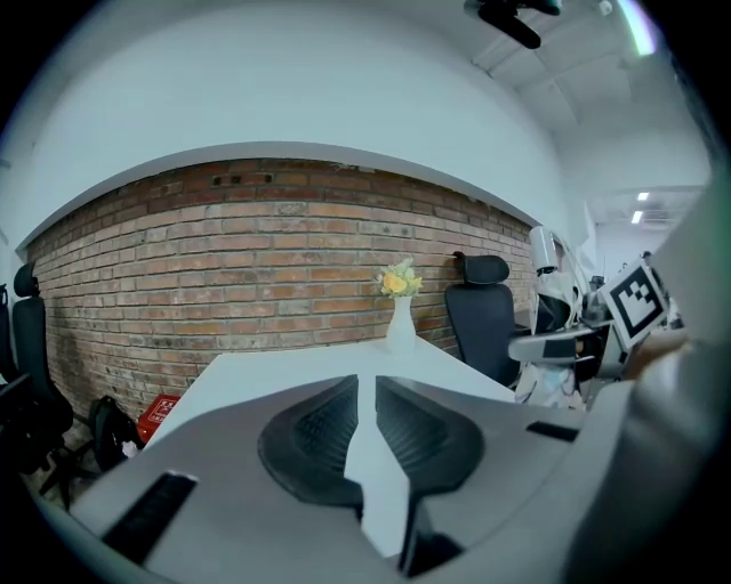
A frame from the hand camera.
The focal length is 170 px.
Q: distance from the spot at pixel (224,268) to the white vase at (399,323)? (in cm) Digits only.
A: 64.6
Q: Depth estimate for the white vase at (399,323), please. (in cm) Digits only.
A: 58.0
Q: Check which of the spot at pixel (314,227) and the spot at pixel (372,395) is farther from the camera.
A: spot at pixel (314,227)
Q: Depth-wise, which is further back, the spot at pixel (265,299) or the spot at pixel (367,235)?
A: spot at pixel (367,235)
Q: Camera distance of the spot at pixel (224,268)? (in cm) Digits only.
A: 50.8
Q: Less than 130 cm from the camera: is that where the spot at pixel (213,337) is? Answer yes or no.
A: Yes
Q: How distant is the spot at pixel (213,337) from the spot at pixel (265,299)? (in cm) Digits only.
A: 26.5
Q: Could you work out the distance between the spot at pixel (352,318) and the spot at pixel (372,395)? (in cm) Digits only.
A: 33.7
